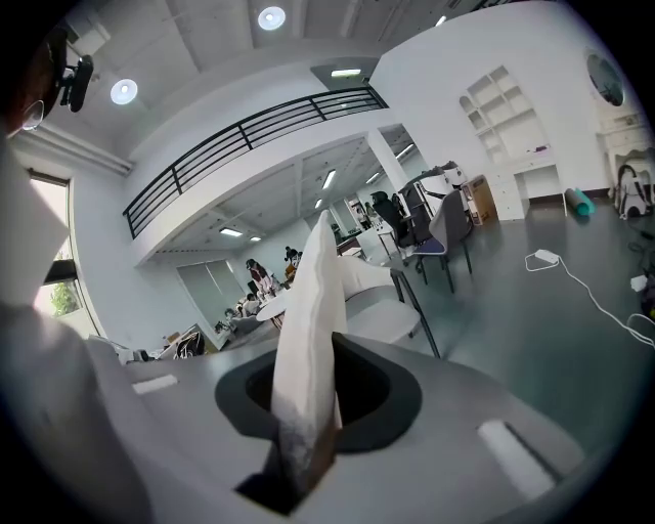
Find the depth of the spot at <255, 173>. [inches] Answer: The spot at <255, 173> appears at a camera distance of 83 in.
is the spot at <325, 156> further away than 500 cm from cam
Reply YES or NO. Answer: NO
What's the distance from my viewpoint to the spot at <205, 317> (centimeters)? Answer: From where the picture was taken, the spot at <205, 317> is about 336 cm away.
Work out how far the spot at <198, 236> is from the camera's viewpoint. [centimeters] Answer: The distance from the camera to the spot at <198, 236> is 330 cm.
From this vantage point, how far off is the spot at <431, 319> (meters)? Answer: From the viewpoint of this photo, the spot at <431, 319> is 1.04 m away.
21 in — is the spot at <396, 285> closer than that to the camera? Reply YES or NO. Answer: NO
